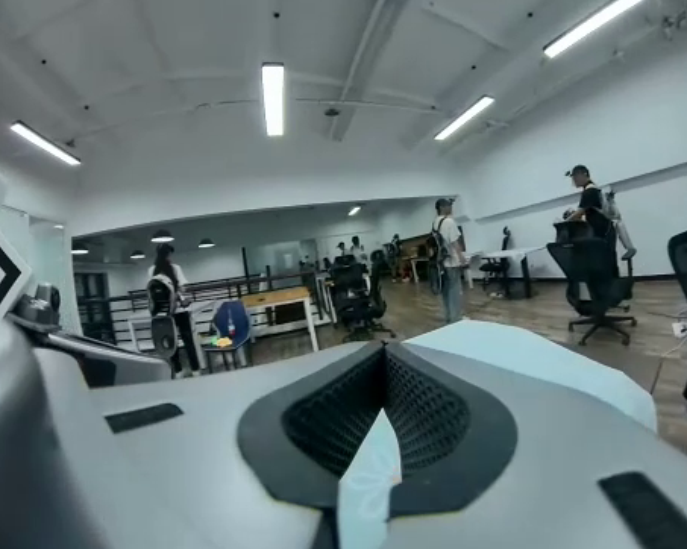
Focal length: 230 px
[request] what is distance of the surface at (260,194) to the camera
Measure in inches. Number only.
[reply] 149.8
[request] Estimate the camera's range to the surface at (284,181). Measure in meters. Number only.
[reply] 3.867
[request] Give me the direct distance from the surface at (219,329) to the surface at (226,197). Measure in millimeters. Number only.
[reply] 2269
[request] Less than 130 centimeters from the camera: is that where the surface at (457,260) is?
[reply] No.
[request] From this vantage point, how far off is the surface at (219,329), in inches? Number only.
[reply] 102.0
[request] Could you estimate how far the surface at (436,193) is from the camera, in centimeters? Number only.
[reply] 447.9
